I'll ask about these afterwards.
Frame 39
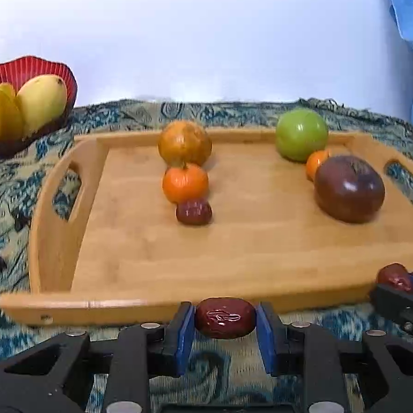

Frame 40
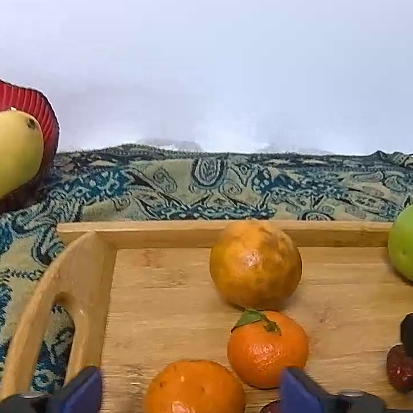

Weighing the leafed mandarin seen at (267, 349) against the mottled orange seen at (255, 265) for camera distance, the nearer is the leafed mandarin.
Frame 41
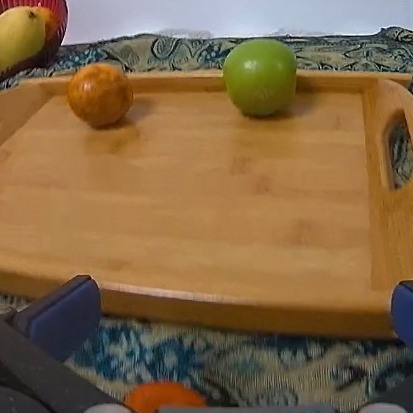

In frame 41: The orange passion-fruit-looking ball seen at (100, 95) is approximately 5 centimeters in width.
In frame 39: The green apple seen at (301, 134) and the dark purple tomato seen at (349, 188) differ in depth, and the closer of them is the dark purple tomato.
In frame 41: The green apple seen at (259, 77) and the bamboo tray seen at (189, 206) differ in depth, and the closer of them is the bamboo tray.
